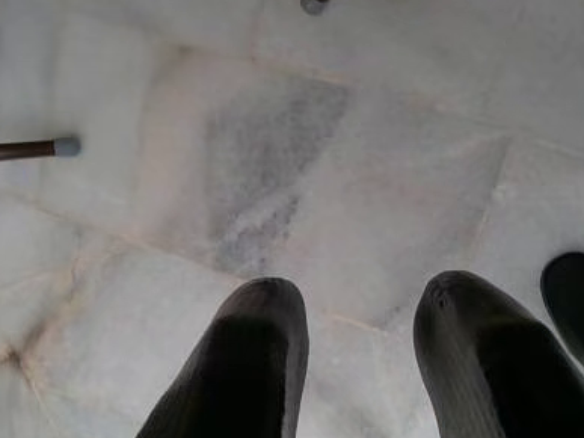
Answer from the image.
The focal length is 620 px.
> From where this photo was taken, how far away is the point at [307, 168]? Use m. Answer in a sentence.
I'd say 0.725 m.
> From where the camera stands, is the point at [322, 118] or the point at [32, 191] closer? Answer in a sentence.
The point at [322, 118] sits closer.
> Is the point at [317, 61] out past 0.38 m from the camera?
yes
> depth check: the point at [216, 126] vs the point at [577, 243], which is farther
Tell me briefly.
Farther: the point at [216, 126]
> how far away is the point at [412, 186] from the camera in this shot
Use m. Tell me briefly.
0.680 m, roughly.
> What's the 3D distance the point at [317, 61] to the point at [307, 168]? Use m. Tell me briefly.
Close to 0.124 m.
